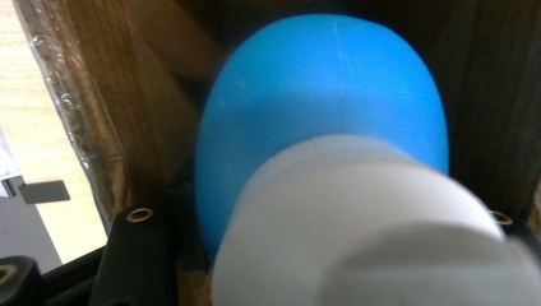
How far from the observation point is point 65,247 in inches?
11.76

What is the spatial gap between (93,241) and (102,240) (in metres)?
0.01

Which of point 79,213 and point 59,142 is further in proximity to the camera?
point 79,213

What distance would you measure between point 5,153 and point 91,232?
0.359 feet

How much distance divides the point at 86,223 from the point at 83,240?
23 millimetres

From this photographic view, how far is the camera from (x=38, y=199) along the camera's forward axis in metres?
0.28

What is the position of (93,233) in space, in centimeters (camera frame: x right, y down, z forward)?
(-18.7, 8.5, 29.0)

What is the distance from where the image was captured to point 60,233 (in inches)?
11.48

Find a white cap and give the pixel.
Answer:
(357,216)

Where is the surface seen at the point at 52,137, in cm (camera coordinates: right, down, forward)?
(-19.9, -1.5, 25.0)

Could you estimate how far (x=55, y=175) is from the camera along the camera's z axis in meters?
0.27

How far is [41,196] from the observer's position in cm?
27.5

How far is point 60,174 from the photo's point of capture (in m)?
0.27

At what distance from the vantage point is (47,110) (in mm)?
241

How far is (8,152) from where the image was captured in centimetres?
26.4

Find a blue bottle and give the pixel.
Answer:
(319, 109)

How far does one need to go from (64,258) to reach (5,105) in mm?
170
